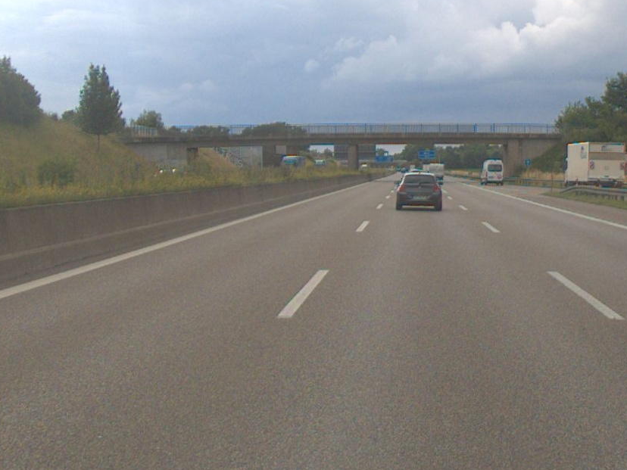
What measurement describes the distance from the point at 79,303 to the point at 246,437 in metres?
7.70

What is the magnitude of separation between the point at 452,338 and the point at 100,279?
784 centimetres

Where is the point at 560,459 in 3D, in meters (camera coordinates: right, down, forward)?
(1.33, 1.16, 6.56)

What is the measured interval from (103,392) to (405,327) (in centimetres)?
409

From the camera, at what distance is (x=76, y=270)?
1957cm

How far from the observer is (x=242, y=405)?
27.1 ft

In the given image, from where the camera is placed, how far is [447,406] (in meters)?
7.98

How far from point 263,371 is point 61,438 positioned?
8.43 feet

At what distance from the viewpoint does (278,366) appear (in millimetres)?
9822

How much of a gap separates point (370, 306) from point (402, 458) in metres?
7.48

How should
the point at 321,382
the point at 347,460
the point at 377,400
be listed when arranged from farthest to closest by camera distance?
the point at 321,382 > the point at 377,400 > the point at 347,460

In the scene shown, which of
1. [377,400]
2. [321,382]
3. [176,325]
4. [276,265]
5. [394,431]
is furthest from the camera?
[276,265]

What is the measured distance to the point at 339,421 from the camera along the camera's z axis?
7.59 metres

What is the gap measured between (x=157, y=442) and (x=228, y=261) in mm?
14071

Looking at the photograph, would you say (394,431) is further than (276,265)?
No

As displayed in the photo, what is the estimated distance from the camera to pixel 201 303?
14621 millimetres

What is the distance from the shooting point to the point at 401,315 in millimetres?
13093

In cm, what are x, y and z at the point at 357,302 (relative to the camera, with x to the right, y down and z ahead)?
(52, 76, 1449)

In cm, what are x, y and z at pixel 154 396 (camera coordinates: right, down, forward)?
(-108, 106, 870)

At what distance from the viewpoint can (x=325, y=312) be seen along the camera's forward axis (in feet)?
44.6

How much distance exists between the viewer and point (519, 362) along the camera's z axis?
32.4 feet

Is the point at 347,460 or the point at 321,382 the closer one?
the point at 347,460

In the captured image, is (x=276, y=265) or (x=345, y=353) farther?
(x=276, y=265)
